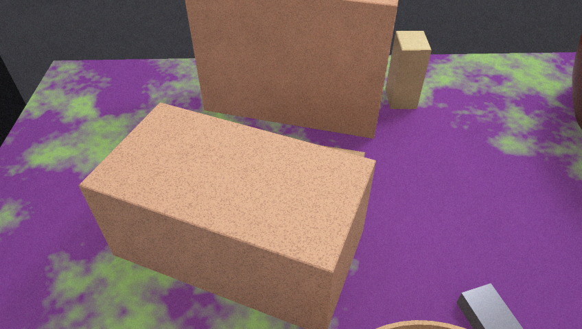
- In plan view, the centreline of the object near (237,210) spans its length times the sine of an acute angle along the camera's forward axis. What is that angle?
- 22 deg.
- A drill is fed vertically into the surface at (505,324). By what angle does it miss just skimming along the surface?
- 90 deg.
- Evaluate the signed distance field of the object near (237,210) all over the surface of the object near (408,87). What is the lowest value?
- 16.9 cm.
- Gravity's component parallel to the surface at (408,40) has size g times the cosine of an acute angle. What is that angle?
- 90 deg.
